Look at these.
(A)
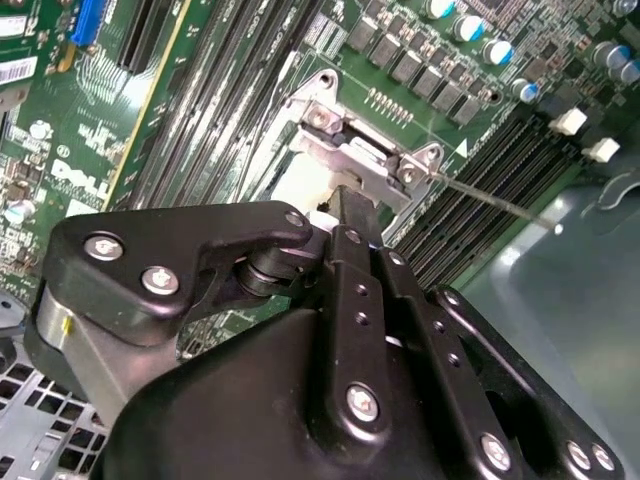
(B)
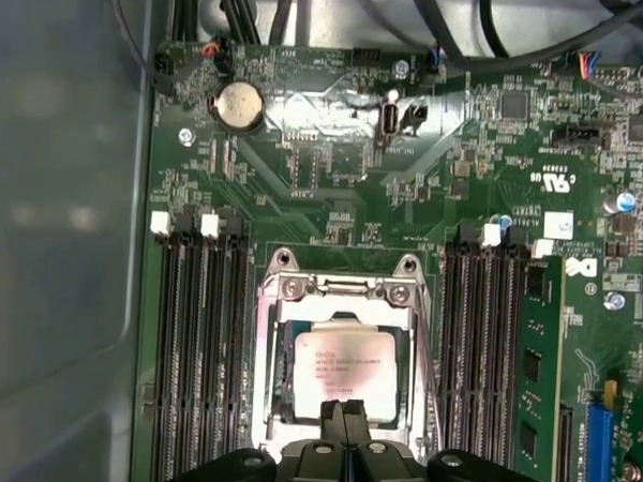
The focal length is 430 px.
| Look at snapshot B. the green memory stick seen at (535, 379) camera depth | 170 mm. |
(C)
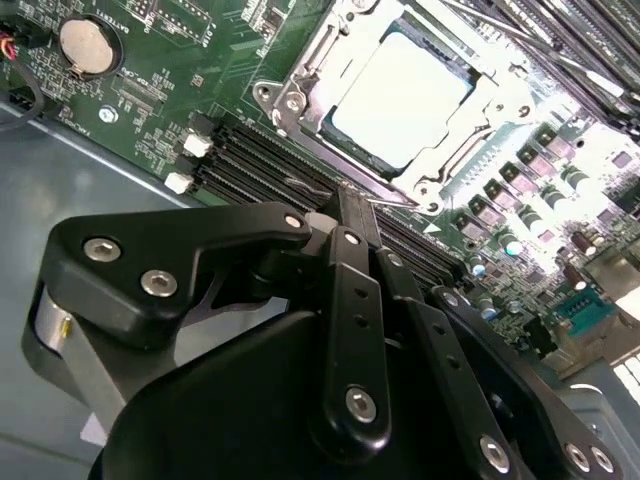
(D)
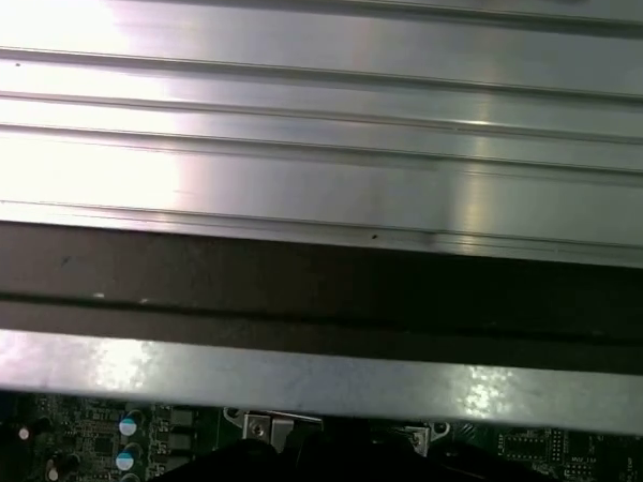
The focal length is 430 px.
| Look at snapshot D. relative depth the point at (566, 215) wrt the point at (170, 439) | 31 mm. |
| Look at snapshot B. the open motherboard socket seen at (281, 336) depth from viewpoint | 185 mm. |
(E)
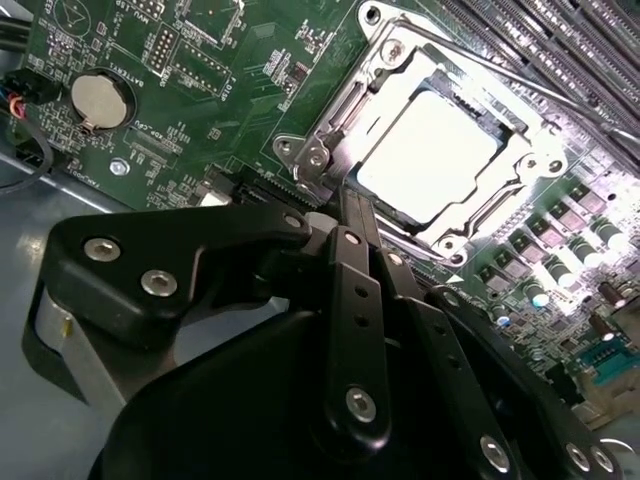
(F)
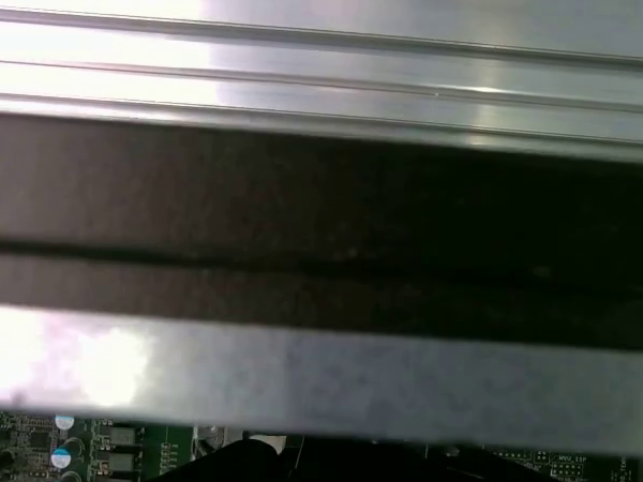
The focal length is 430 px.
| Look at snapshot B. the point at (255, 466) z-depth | 99 mm. |
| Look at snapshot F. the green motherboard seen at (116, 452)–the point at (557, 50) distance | 261 mm. |
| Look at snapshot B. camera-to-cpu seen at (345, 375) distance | 181 mm. |
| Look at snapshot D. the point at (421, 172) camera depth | 221 mm. |
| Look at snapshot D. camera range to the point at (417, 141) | 220 mm. |
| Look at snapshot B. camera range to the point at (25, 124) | 114 mm. |
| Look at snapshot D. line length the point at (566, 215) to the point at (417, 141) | 86 mm. |
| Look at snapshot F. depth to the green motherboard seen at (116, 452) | 168 mm. |
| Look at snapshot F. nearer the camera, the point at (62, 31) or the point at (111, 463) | The point at (111, 463). |
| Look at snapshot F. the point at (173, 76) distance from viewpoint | 196 mm. |
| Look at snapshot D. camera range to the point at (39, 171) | 211 mm. |
